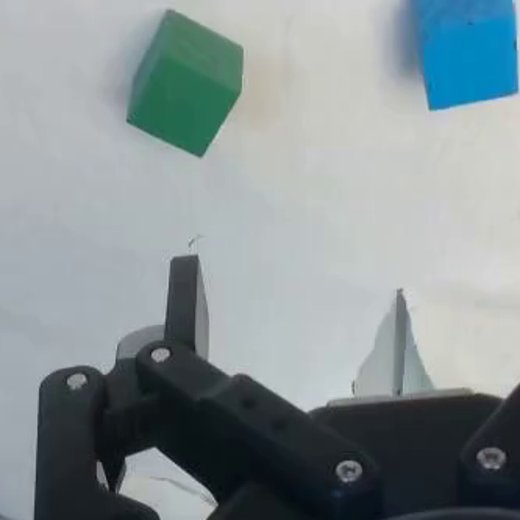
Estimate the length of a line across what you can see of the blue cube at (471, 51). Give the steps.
Actual span ~ 5.2 cm
Edge pixels: (417, 56), (517, 48)
Span in pixels = sqrt((517 - 417)**2 + (56 - 48)**2) = 100 px
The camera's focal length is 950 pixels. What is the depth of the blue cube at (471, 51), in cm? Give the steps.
Distance from the camera = focal length * actual span / span in pixels = 950 * 5.2 / 100 = 49.4 cm
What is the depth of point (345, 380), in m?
0.773
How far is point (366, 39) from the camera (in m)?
0.558
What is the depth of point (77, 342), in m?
0.750
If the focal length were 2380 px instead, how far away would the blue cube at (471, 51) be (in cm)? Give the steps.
Distance from the camera = focal length * actual span / span in pixels = 2380 * 5.2 / 100 = 123.8 cm
